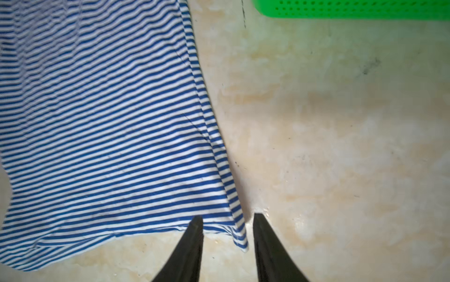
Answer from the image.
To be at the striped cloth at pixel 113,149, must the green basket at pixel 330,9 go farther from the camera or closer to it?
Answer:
farther
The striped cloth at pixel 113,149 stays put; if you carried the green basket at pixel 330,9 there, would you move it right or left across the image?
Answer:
left
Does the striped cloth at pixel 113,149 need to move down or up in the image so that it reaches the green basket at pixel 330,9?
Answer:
up
